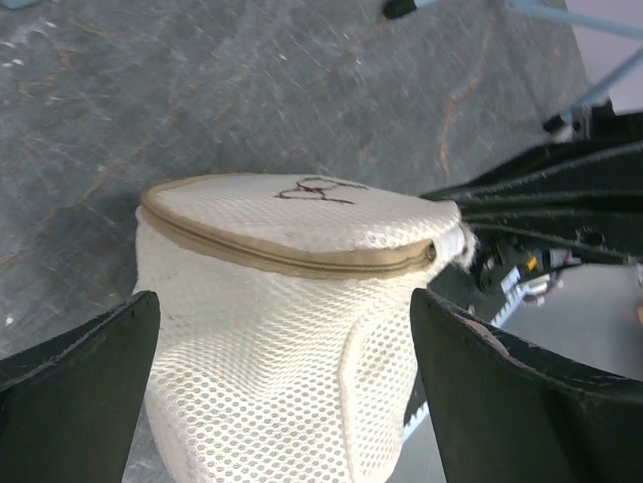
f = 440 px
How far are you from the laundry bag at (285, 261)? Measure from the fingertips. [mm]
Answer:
22 mm
